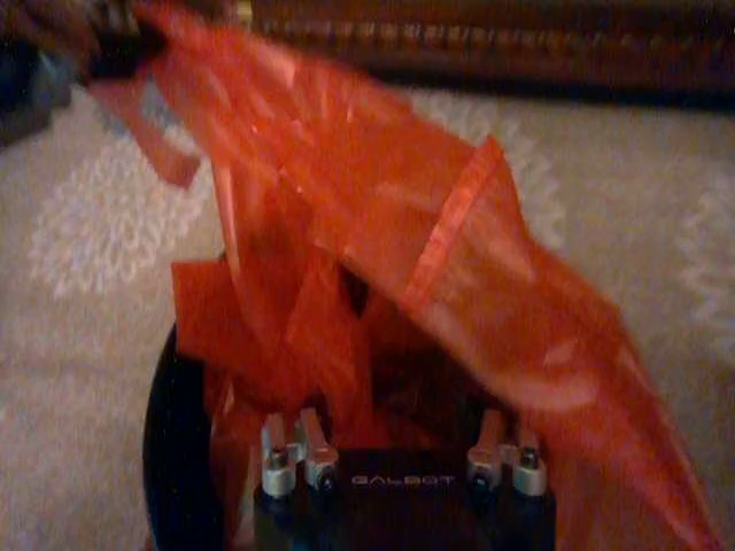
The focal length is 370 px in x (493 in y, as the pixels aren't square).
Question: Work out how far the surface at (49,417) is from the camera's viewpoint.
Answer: 49.8cm

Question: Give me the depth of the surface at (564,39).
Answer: 59.1cm

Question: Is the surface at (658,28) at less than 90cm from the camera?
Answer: Yes

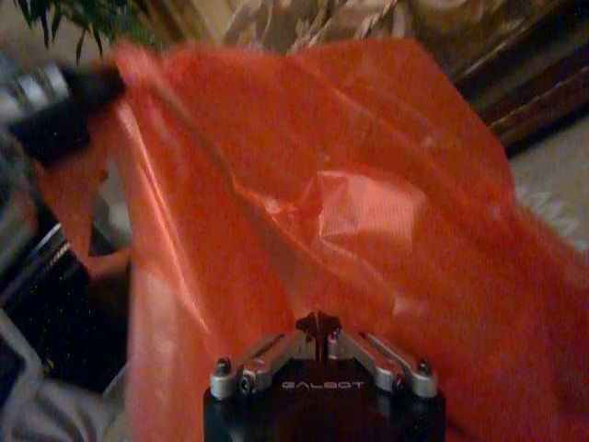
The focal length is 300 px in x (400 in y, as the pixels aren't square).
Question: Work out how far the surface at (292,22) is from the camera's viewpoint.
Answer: 78.6cm

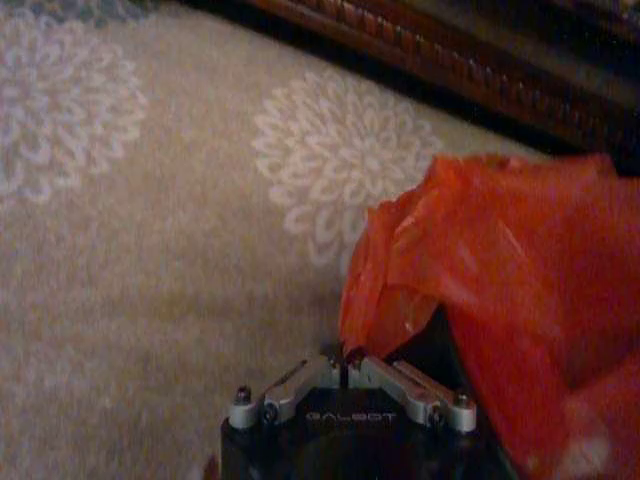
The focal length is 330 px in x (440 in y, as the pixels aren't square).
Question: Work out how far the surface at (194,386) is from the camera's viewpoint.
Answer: 34.9cm

